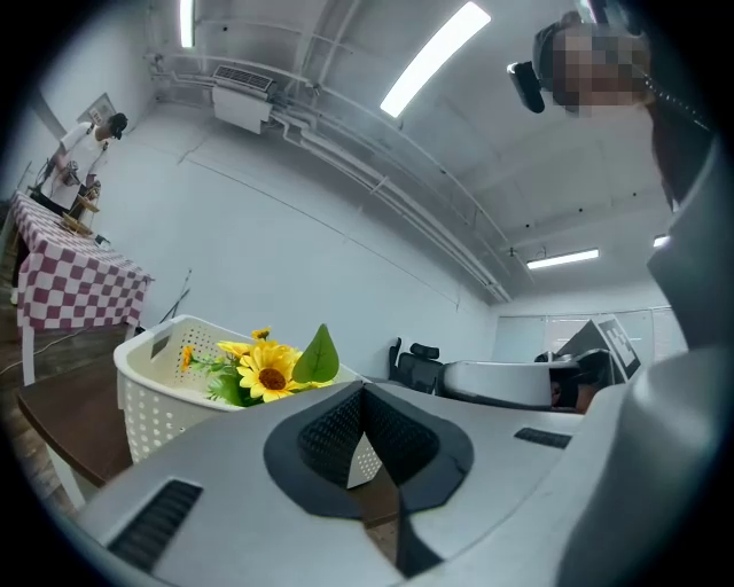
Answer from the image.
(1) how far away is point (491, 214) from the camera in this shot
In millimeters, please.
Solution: Roughly 2617 mm.
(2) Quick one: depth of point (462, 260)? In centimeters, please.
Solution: It's about 261.5 cm away.
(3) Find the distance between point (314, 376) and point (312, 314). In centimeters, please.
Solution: It's about 178.7 cm.
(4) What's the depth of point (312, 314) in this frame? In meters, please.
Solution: Roughly 1.874 m.
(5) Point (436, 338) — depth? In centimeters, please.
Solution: Point (436, 338) sits about 265.0 cm away.
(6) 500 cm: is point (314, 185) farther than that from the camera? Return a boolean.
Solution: False
